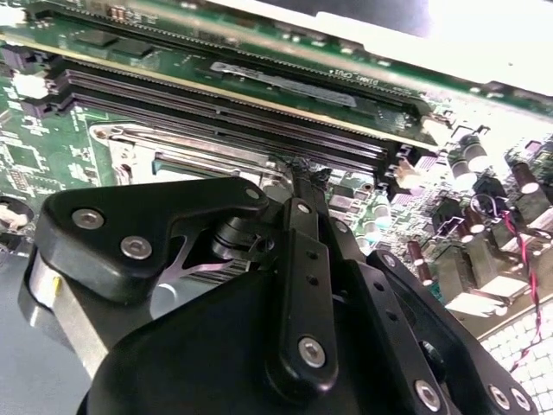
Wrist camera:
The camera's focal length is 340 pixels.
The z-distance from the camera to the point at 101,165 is 0.172 metres.
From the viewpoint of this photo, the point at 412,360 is 0.070 metres away.
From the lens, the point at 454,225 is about 0.158 metres away.
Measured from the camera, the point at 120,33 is 0.116 metres away.
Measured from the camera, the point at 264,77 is 0.112 metres away.
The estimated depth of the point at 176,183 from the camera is 0.100 metres.
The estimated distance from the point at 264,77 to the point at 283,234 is 0.052 metres.
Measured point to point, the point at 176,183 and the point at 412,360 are 0.075 metres apart.
